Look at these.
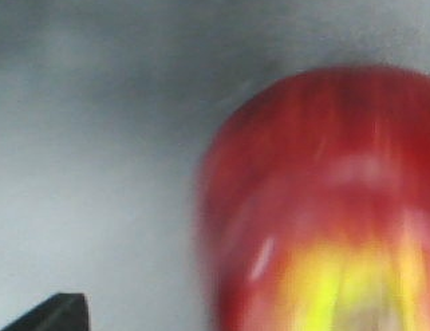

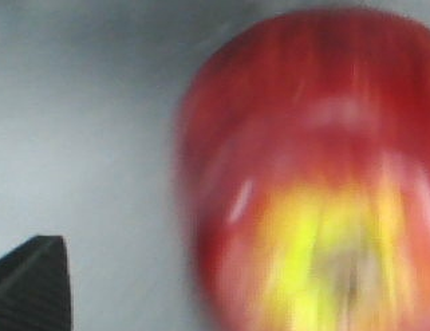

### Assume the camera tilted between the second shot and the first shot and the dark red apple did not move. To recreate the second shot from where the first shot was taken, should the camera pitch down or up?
Down.

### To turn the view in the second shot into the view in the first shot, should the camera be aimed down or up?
Up.

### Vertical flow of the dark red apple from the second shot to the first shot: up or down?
Down.

